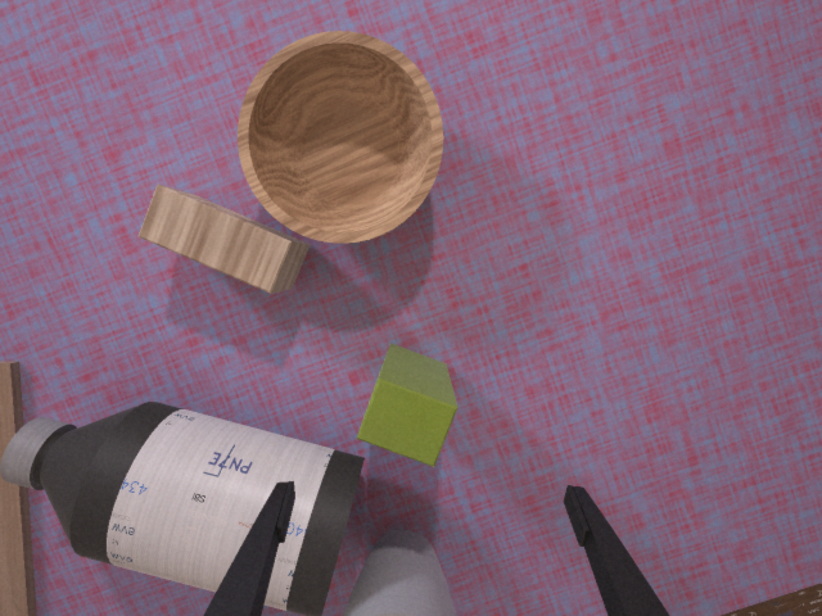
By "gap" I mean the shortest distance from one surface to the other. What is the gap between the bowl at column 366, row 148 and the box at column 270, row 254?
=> 0.5 centimeters
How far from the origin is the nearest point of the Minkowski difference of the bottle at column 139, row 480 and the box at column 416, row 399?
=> 2.7 centimeters
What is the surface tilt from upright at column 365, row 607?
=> 3°
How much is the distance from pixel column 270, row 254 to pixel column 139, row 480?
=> 10.4 centimeters
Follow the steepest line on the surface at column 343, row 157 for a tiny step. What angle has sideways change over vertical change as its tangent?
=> 90°
